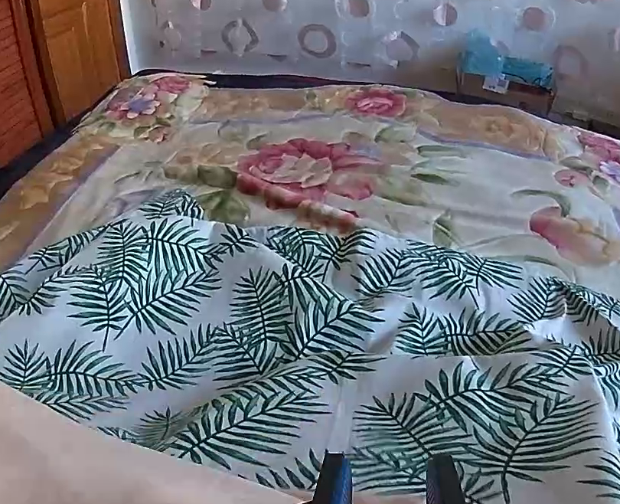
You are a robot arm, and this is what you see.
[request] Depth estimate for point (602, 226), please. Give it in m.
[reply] around 0.728 m
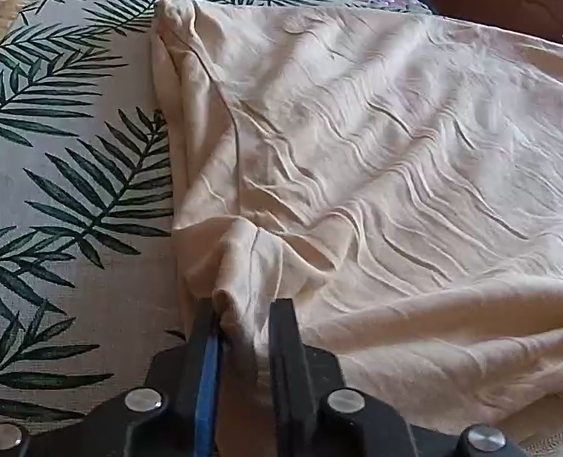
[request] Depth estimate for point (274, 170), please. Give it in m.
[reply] around 0.199 m
